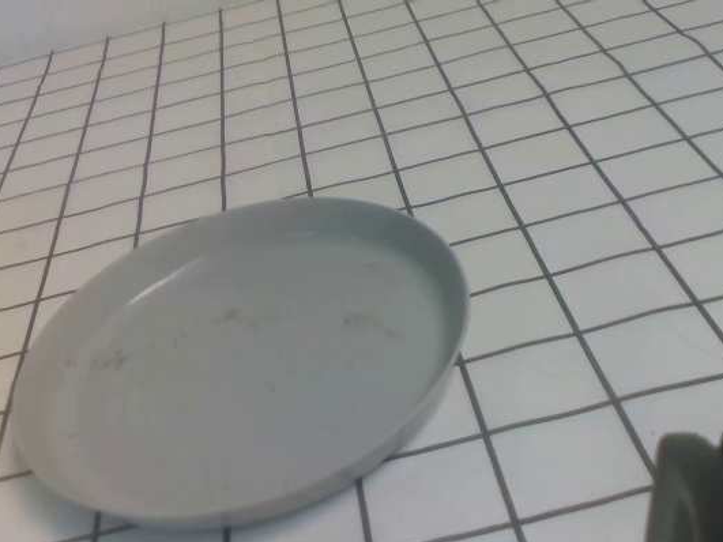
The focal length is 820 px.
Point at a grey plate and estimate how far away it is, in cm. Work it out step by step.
Position in the image: (243, 361)
Edges: (15, 435), (468, 297)
Size in pixels = √((468 − 15)² + (435 − 297)²) = 474 px
Physical size ≈ 18.8 cm
Distance = focal length × physical size / size in pixels = 820 × 18.8 / 474 = 32.5 cm
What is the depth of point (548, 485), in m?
0.282
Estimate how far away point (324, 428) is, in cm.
31.6
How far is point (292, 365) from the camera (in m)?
0.346
